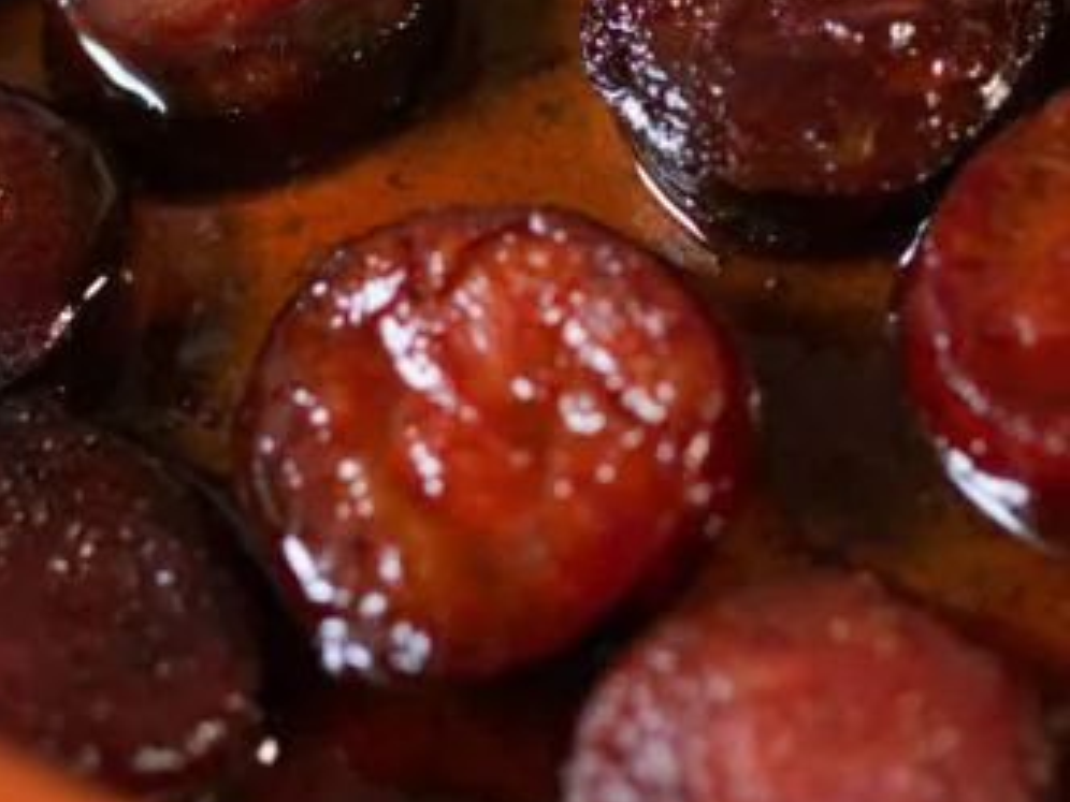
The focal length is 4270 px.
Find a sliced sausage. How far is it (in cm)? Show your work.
Pixel: (485, 442)
Endpoints: (272, 552), (717, 326)
Apparent size = √((717 - 272)² + (552 - 326)²) = 499 px
Physical size ≈ 3.0 cm
Depth = focal length · physical size / apparent size = 4270 · 3.0 / 499 = 25.7 cm
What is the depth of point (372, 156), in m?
0.287
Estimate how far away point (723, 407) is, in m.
0.257
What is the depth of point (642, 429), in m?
0.255
